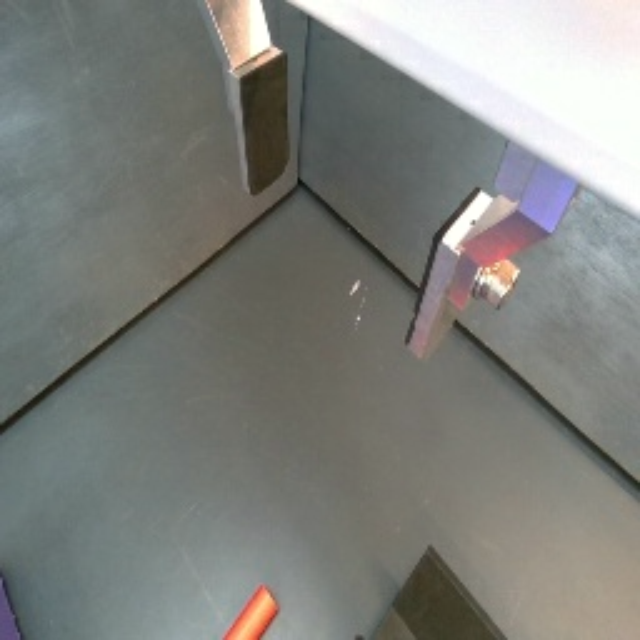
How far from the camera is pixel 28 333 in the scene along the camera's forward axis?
0.309 meters

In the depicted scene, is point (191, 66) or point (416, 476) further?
point (191, 66)

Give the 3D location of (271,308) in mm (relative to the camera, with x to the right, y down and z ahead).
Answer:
(-38, -10, 363)

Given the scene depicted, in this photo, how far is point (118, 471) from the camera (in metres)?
0.293

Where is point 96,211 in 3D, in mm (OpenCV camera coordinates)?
(-183, -71, 329)

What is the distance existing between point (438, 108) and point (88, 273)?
1.079 feet

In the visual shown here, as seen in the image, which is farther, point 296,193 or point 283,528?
point 296,193

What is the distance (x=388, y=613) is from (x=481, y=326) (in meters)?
0.193

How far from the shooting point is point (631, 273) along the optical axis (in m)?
0.286

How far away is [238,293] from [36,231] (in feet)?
0.545

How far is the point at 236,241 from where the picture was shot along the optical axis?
0.403 m

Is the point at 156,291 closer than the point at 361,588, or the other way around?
the point at 361,588

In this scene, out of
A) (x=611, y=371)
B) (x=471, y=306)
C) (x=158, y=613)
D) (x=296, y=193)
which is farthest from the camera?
(x=296, y=193)

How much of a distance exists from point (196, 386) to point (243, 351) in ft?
0.149

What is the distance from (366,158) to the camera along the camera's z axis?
397 mm

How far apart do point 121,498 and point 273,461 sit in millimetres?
112

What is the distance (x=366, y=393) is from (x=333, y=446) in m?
0.044

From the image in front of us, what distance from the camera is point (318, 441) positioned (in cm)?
30.5

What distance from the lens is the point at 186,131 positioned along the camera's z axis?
364 mm

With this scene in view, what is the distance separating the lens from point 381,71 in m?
0.389

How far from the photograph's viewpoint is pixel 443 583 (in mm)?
227

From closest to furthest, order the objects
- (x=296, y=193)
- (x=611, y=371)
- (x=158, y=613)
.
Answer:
(x=158, y=613) < (x=611, y=371) < (x=296, y=193)

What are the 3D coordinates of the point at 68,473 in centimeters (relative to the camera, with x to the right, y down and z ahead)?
(-18.4, 8.5, 29.2)
